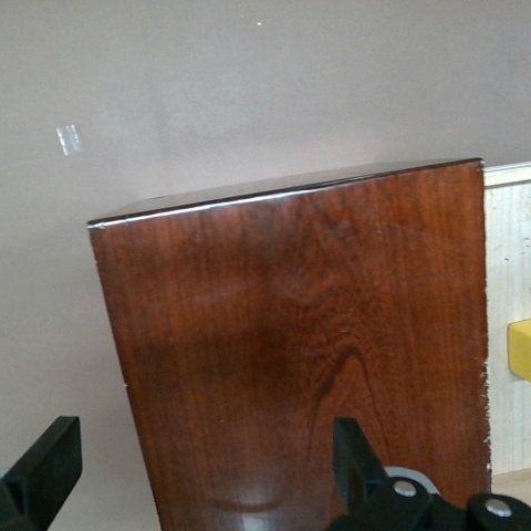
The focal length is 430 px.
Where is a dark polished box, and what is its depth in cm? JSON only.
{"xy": [298, 343], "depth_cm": 29.4}
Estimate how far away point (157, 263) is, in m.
0.277
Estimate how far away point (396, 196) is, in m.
0.276
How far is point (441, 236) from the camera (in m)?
0.282
